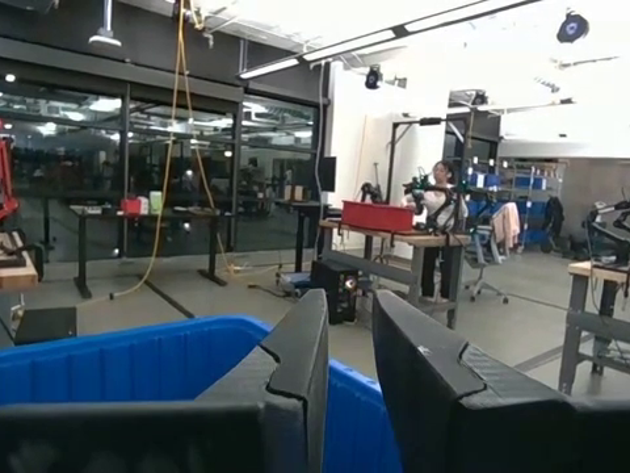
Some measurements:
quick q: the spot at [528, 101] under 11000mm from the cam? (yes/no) yes
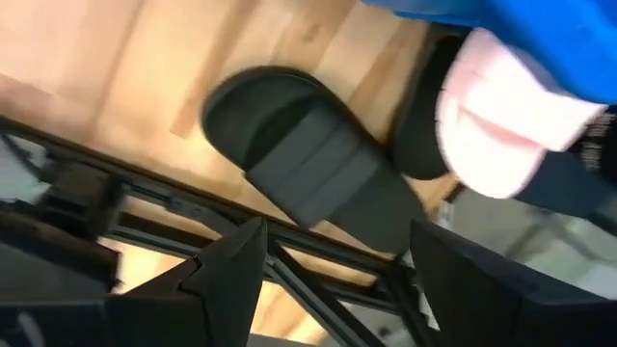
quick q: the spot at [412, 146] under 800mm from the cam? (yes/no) yes
